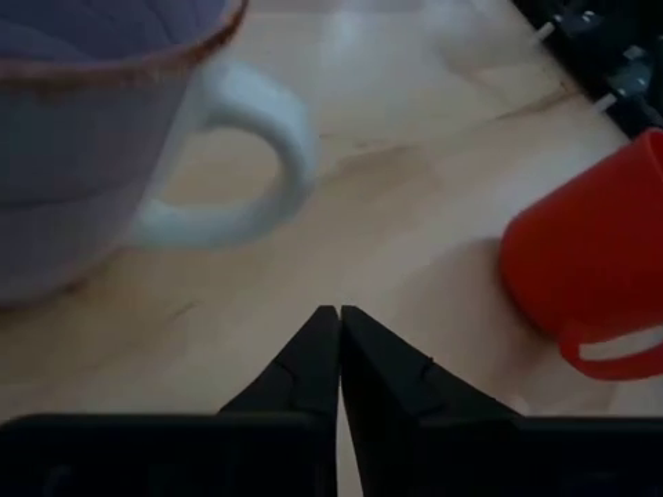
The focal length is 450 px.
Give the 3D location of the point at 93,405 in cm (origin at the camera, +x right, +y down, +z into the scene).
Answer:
(-7.0, 4.6, 12.5)

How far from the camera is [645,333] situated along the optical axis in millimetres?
325

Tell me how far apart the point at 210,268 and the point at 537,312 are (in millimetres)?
172

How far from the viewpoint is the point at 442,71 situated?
356 millimetres

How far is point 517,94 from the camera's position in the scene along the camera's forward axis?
0.415 m

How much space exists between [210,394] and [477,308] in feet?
0.495

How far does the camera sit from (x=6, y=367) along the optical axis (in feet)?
0.386

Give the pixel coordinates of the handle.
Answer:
(257, 145)

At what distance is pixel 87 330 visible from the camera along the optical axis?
0.134m

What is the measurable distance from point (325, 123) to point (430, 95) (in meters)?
0.116

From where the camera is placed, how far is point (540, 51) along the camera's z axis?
51.4cm

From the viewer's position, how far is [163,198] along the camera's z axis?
170 mm

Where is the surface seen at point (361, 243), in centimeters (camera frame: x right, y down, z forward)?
(1.4, -0.2, 21.7)

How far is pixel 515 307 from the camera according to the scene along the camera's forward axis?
25.8cm

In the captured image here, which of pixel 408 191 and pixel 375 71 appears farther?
pixel 375 71

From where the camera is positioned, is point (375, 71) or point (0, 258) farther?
point (375, 71)

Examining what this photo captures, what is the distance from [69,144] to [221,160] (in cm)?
13.8

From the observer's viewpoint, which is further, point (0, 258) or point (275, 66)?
point (275, 66)
